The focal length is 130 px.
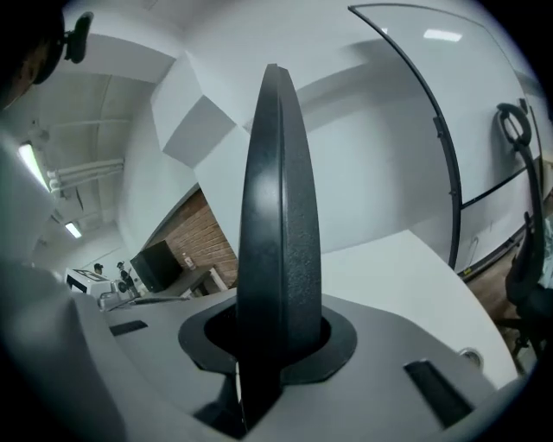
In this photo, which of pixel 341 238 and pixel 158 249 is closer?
pixel 341 238

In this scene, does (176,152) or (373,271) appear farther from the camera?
(176,152)

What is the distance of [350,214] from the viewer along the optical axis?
63.3 cm

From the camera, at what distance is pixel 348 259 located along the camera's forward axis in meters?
0.455

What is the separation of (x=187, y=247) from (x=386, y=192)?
176.5cm

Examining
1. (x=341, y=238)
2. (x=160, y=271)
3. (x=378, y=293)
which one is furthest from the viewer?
(x=160, y=271)

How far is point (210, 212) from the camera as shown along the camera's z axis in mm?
981

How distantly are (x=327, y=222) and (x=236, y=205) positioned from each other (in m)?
0.490

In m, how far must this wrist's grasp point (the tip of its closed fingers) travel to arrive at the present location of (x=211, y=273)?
1.313

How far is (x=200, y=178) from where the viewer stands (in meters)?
0.670

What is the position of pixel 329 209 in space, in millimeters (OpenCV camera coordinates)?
(285, -65, 661)

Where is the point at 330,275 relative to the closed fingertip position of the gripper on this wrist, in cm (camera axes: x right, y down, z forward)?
(20.2, 14.0, 32.0)

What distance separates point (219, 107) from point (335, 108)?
1.750 feet

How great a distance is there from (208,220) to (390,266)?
45.69 inches

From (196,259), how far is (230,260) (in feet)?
1.743

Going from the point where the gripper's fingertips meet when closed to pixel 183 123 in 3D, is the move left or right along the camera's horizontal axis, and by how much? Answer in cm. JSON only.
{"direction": "left", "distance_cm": 40.7}

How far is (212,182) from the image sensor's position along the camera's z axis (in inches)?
25.63

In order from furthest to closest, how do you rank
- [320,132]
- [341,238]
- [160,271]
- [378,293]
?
[160,271]
[341,238]
[320,132]
[378,293]

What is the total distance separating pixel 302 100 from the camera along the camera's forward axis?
48.0 centimetres

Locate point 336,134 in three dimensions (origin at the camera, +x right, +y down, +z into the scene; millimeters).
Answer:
(291, -419, 526)

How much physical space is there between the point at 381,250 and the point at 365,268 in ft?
0.346

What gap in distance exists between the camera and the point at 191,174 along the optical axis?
753mm

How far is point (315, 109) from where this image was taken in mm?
511

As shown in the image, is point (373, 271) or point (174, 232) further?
point (174, 232)

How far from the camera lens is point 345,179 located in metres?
0.587

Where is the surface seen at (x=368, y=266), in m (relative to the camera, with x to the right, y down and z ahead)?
(0.309, 0.149, 0.370)

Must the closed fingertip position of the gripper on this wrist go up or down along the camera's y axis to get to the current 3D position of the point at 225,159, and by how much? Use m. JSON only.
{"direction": "up", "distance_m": 0.355}
